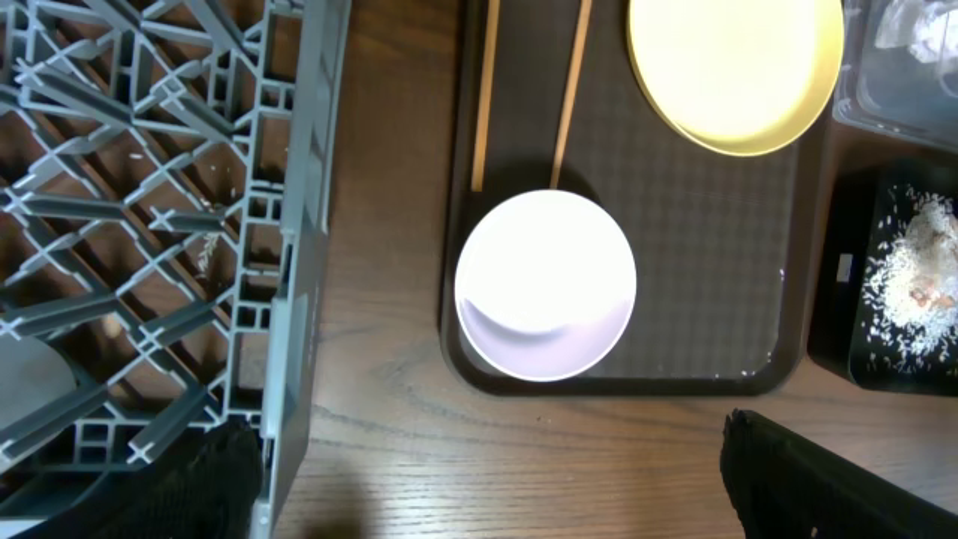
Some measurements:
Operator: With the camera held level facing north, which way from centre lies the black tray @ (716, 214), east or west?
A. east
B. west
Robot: A
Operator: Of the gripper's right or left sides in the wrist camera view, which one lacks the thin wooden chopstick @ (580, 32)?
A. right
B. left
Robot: B
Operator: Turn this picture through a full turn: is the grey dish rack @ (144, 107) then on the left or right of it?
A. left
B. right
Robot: A
